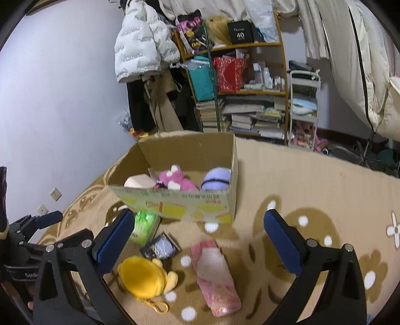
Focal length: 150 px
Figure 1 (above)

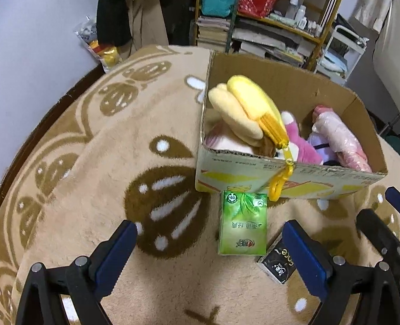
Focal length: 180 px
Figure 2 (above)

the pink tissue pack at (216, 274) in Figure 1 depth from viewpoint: 19.0 cm
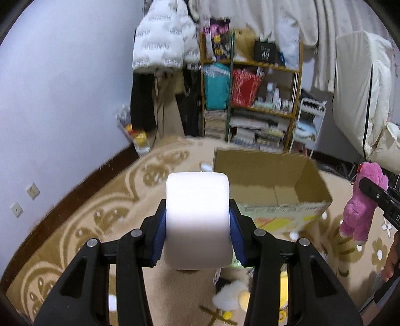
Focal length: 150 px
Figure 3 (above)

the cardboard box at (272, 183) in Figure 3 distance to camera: 36.9 cm
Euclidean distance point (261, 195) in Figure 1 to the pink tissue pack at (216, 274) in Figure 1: 18.5 cm
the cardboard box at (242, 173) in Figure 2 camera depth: 16.6 cm
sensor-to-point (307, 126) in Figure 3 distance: 88.3 cm
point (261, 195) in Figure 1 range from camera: 30.3 cm
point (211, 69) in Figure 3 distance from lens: 88.2 cm
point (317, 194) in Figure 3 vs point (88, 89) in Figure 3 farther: point (88, 89) in Figure 3
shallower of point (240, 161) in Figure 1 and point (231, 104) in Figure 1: point (240, 161) in Figure 1
